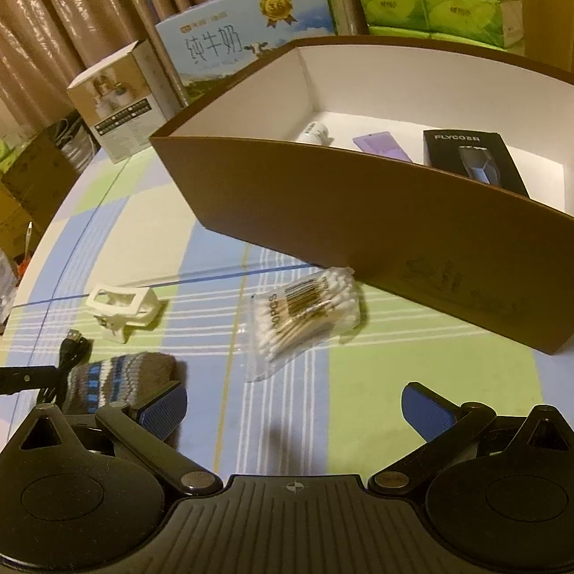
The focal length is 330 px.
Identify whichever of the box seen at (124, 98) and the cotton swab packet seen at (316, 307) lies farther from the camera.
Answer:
the box
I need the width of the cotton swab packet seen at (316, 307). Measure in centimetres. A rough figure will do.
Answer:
5 cm
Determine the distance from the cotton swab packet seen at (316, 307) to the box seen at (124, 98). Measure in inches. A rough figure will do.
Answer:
19 in
